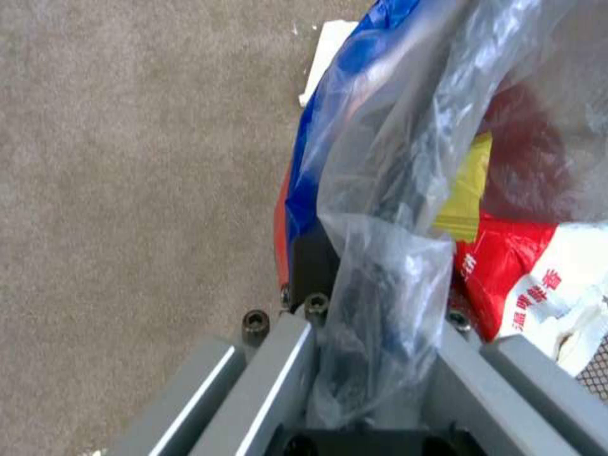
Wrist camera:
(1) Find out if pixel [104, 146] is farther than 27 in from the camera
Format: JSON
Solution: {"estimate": false}
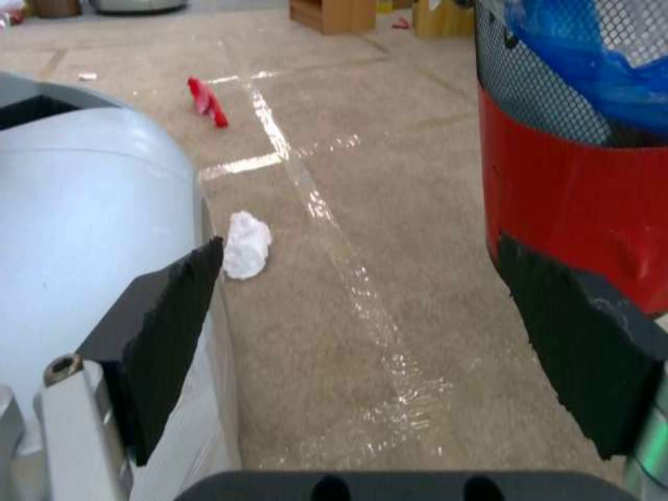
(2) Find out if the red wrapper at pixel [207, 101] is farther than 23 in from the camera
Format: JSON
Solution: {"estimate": true}
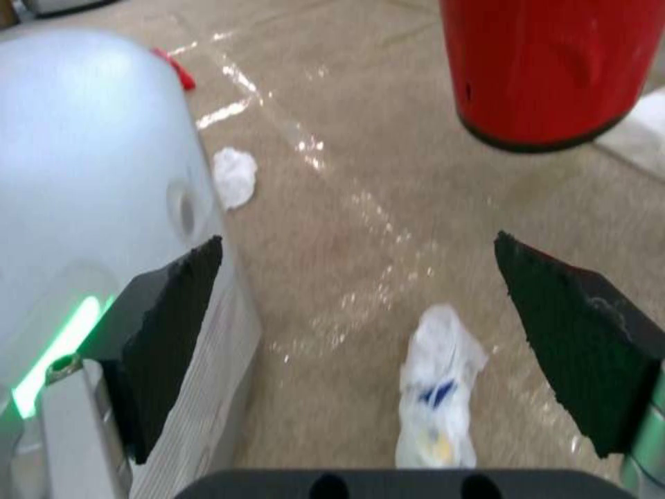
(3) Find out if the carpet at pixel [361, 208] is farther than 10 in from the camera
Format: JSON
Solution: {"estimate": true}
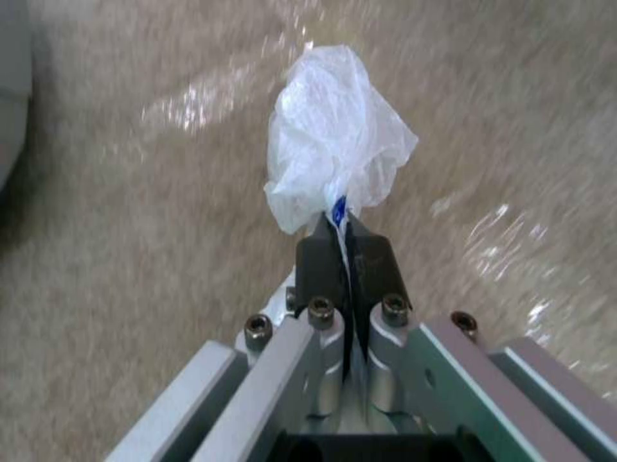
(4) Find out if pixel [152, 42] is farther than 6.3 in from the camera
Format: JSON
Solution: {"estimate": true}
